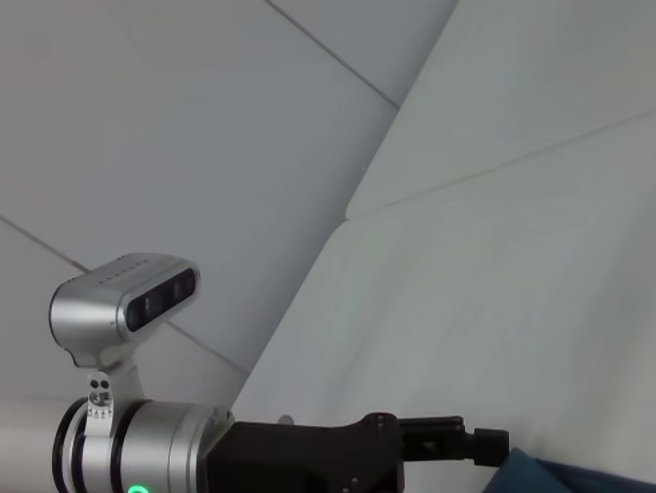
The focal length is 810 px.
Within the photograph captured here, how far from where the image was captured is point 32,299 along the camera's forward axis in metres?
0.89

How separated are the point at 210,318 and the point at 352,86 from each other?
0.35m

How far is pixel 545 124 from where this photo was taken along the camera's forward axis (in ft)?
2.16

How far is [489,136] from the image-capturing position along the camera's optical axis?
740 millimetres

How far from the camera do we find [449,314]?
23.90 inches

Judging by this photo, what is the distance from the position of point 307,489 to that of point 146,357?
0.57 meters

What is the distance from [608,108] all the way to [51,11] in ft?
2.04

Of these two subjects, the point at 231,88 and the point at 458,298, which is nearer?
the point at 458,298

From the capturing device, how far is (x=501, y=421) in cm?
47.8

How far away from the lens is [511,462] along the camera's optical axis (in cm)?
41.5

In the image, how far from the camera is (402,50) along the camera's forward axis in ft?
3.49

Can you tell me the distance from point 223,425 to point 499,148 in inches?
15.16

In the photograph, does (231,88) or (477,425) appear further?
(231,88)

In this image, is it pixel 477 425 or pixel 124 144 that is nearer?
pixel 477 425

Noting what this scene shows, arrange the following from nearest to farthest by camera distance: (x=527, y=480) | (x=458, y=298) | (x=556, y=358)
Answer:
(x=527, y=480), (x=556, y=358), (x=458, y=298)

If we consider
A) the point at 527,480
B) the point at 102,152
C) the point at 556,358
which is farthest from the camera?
the point at 102,152

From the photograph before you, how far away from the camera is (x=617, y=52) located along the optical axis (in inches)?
24.67

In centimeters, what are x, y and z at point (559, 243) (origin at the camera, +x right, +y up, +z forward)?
(15.3, 0.2, 53.7)

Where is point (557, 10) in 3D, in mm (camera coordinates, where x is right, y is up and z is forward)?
(221, 227, 780)

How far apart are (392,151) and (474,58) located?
143 millimetres

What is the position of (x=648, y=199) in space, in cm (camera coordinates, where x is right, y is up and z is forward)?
(19.1, 2.8, 48.4)

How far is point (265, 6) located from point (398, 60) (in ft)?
0.62

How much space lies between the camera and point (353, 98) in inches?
40.78
